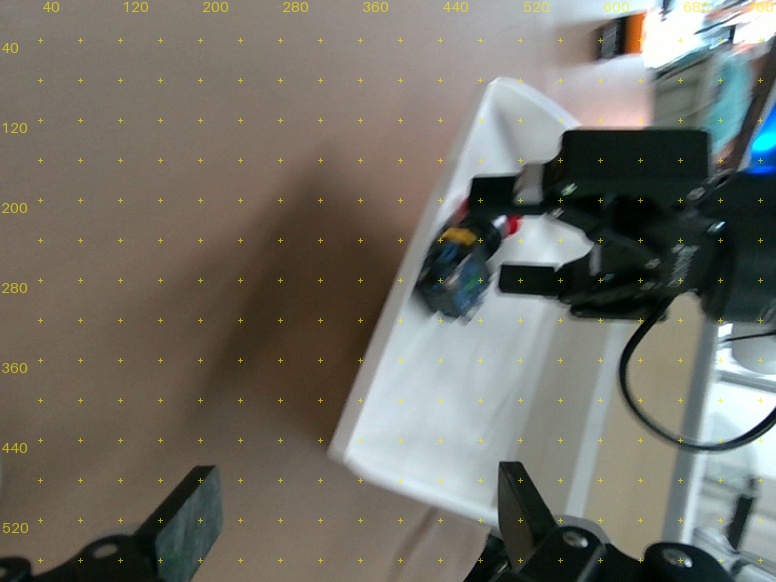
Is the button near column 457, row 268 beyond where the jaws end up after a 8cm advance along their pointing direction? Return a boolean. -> True
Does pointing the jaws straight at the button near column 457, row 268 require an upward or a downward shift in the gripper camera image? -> Up
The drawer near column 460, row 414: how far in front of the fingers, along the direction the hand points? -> Approx. 17.3cm
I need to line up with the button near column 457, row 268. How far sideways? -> Right 4.8cm
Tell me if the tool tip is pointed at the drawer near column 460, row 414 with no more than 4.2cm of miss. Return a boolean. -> False
